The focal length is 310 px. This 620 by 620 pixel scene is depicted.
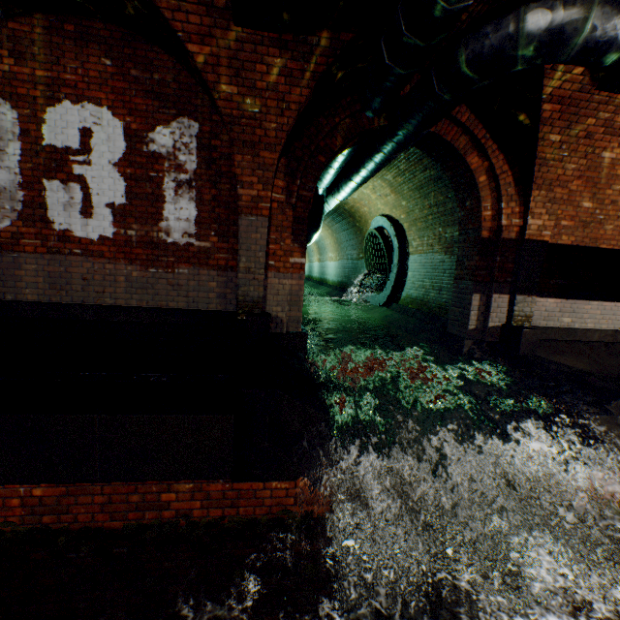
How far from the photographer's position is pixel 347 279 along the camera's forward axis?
1758 centimetres

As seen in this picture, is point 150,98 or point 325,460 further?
point 150,98

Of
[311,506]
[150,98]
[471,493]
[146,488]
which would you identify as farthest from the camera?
[150,98]

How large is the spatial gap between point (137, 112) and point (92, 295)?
9.39ft

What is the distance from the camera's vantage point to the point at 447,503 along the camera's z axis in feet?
12.8

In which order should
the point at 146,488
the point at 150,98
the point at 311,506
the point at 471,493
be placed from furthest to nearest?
the point at 150,98 → the point at 471,493 → the point at 311,506 → the point at 146,488

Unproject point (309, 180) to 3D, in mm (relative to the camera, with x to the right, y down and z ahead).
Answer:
(-8, -2136, 5121)

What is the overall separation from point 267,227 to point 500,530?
540cm

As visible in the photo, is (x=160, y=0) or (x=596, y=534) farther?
(x=596, y=534)

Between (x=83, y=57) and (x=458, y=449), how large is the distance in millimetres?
7337

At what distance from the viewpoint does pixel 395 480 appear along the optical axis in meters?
3.75

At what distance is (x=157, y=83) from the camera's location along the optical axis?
181 inches

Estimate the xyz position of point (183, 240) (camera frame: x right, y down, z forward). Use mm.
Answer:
(-2025, -1109, 4965)

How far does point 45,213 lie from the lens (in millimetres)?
4645

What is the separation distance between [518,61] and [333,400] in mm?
4031

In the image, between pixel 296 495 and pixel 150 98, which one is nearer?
pixel 296 495

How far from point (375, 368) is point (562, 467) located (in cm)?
276

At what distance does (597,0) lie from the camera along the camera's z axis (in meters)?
2.67

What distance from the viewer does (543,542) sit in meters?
3.95

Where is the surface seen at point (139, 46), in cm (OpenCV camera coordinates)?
(-248, -383, 452)

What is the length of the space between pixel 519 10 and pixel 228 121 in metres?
3.47

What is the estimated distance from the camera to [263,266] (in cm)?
500

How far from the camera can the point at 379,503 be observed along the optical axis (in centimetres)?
376
